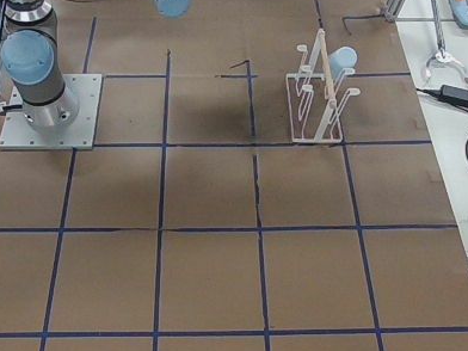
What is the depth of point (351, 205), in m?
1.090
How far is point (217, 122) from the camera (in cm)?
121.9
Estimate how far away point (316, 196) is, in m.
1.103
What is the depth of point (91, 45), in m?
1.362
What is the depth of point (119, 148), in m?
1.181
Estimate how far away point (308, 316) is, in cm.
95.9
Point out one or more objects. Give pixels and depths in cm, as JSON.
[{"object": "black power adapter", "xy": [455, 93], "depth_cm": 132.8}]
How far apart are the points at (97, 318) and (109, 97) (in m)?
0.611
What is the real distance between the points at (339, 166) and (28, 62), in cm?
80.7
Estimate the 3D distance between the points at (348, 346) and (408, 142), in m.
0.564
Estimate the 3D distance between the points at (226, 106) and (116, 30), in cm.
45.6
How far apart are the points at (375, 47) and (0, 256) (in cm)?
119.7
